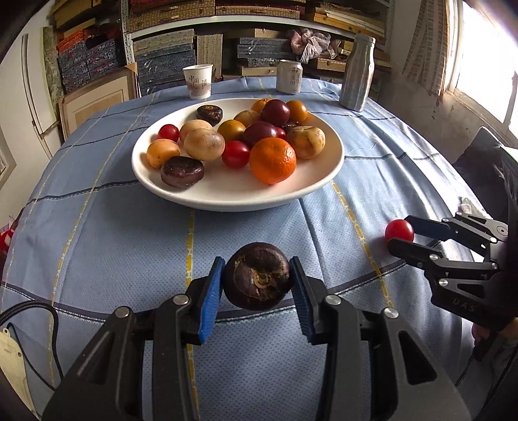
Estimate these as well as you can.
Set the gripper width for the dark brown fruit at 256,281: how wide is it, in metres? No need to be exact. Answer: 0.04 m
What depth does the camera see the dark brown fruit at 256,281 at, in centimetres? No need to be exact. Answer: 10 cm
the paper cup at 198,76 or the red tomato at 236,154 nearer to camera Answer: the red tomato
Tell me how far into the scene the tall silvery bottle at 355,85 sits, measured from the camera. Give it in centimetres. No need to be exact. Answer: 36 cm
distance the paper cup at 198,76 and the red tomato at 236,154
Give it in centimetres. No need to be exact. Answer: 31 cm
